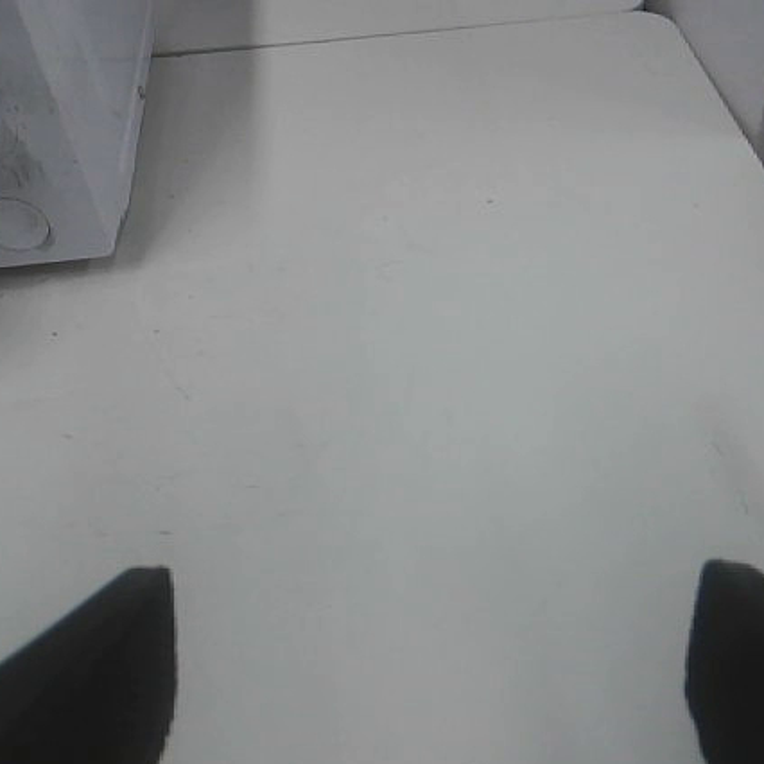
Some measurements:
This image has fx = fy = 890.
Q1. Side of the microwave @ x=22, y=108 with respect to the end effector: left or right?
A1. left

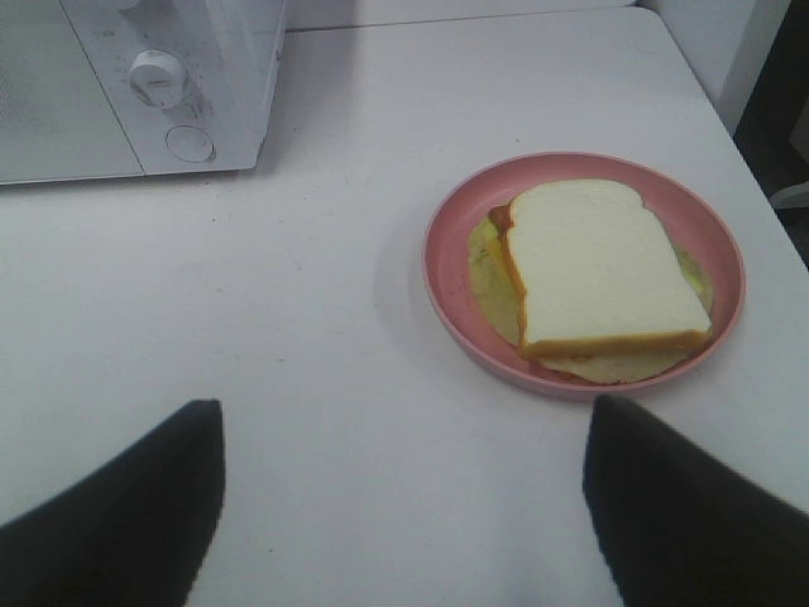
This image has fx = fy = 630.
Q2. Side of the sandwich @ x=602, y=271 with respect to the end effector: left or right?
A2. right

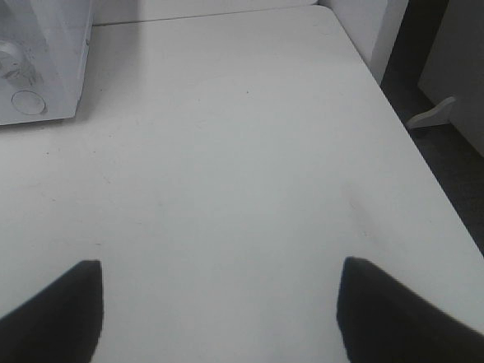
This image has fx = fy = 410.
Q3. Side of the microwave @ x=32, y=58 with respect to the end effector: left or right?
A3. left

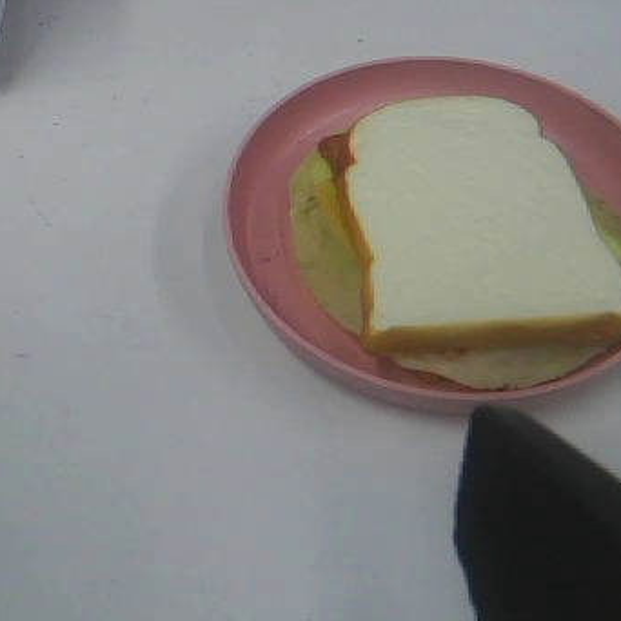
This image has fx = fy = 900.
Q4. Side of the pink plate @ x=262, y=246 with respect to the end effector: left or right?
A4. right

